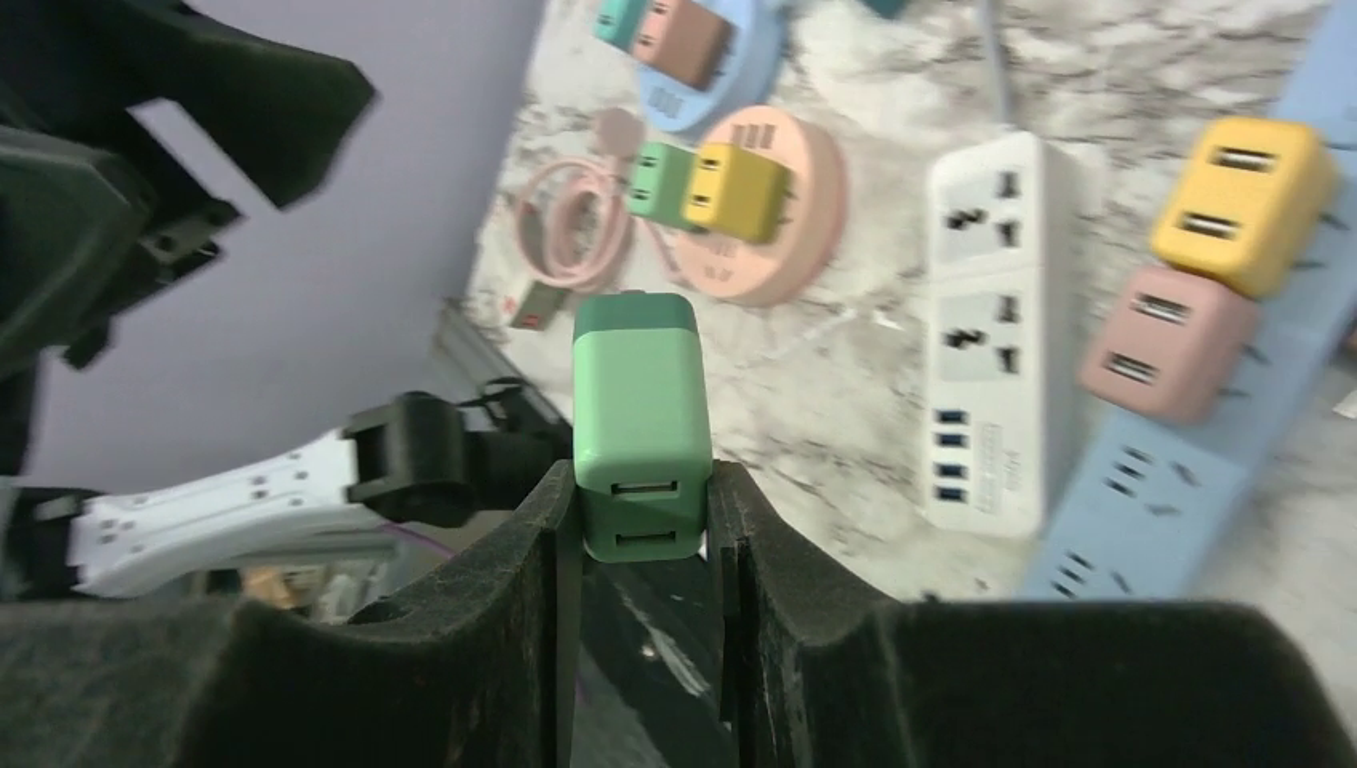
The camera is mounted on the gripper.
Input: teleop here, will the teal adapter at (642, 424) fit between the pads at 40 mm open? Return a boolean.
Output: True
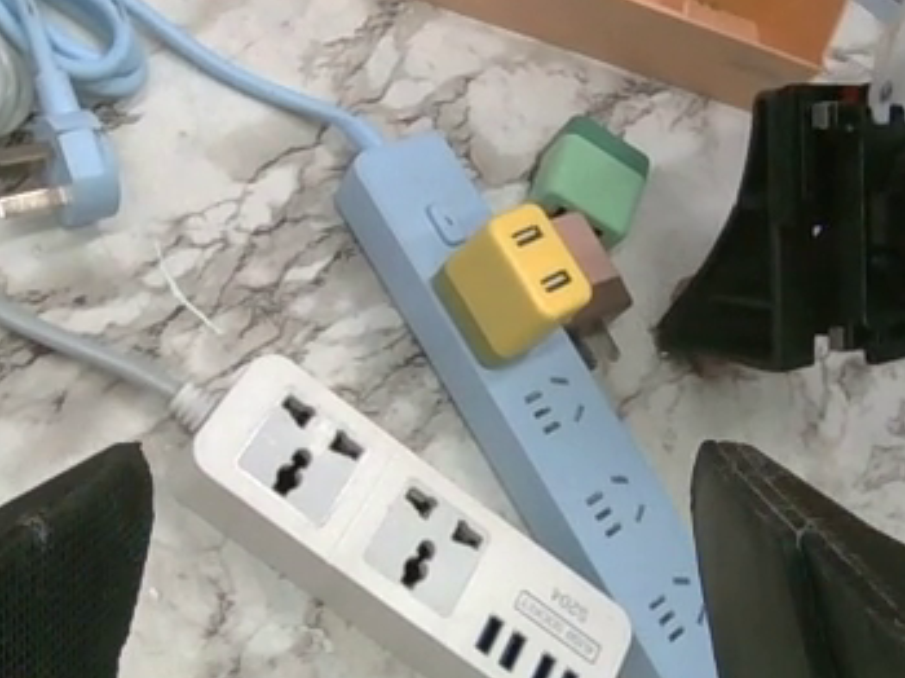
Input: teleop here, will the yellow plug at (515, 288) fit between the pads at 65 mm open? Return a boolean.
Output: True
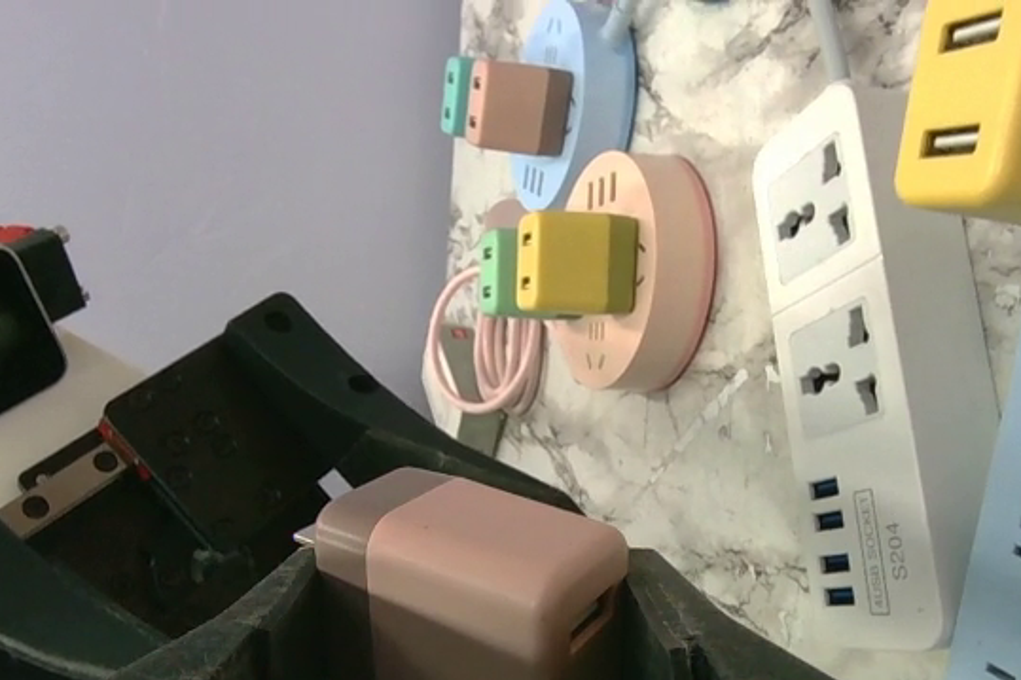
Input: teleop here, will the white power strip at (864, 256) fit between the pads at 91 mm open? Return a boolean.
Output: True
